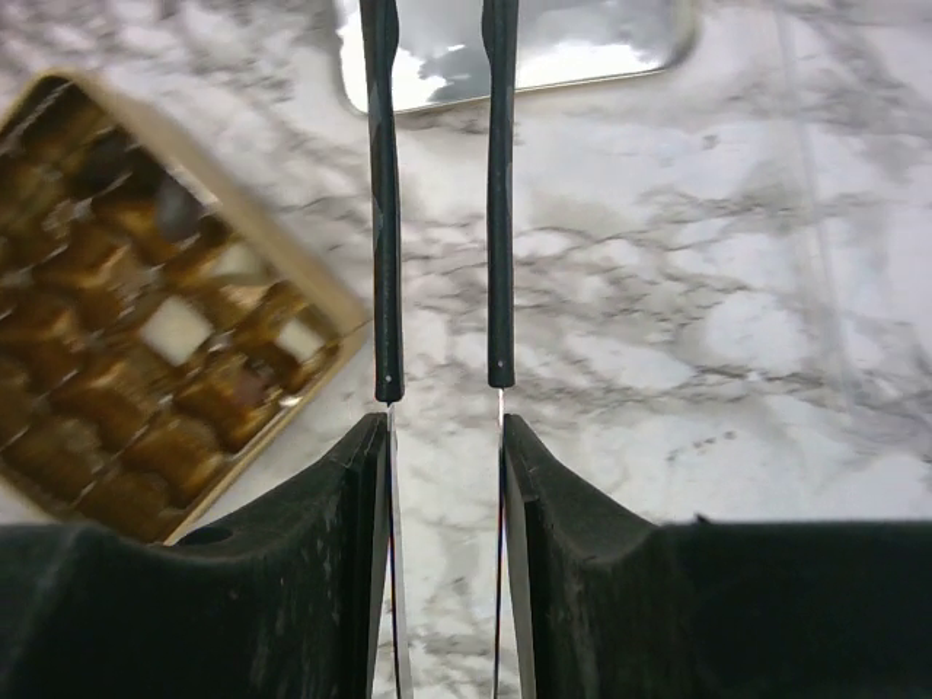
(1) For alignment with the golden tray at 172,328, is a left correction of the hand required? Yes or no?
Solution: Yes
(2) After going 10 in forward, am I still short of the golden tray at 172,328? Yes or no?
Solution: No
